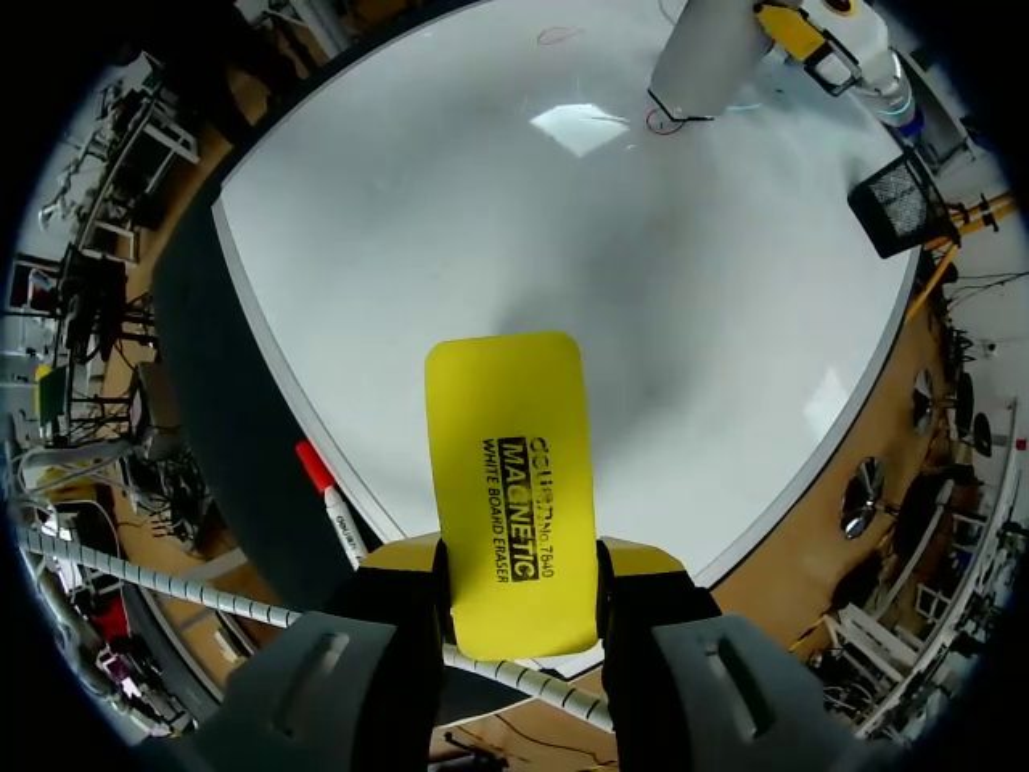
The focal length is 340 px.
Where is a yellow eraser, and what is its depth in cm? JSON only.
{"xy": [505, 398], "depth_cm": 9.9}
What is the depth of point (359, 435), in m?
0.196
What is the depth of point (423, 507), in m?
0.193
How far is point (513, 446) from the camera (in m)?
0.097
